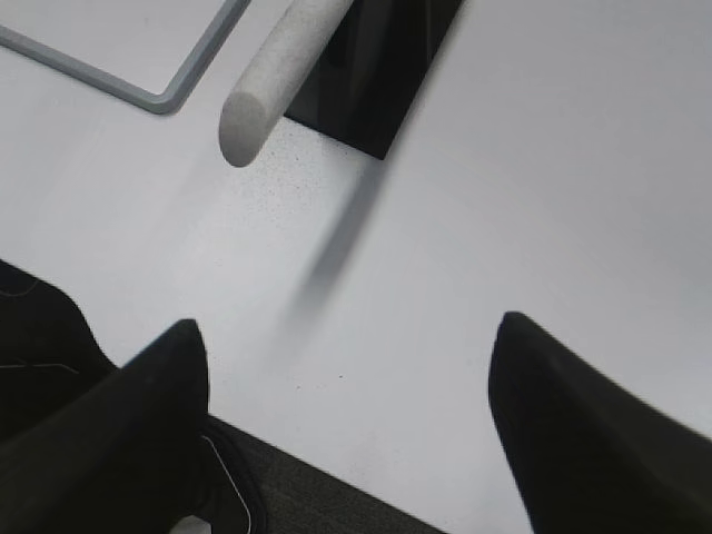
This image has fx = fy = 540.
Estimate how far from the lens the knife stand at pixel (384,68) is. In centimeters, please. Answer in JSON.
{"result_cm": 36}
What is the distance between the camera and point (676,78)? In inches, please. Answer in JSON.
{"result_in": 16}
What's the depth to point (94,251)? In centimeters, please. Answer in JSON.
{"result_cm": 32}
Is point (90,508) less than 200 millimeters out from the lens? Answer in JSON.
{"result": true}
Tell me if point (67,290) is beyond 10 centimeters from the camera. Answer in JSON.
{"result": true}
